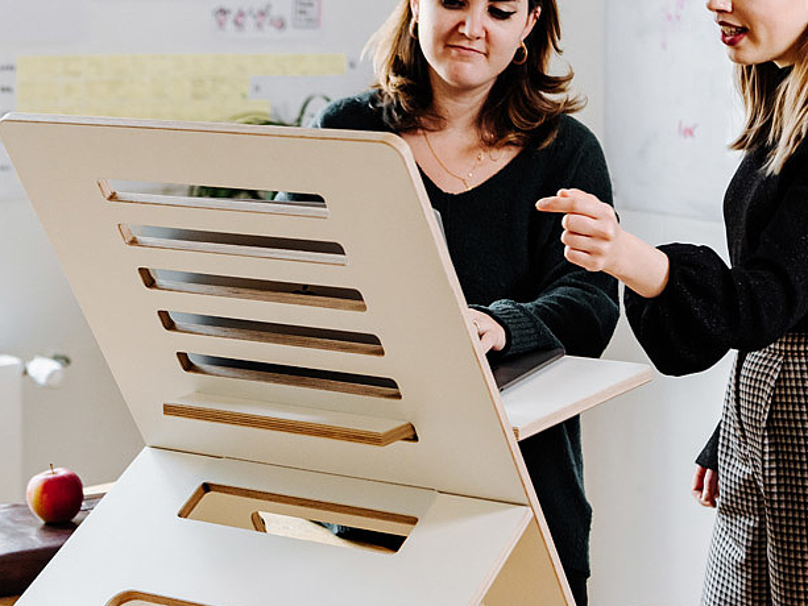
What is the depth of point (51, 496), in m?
1.547
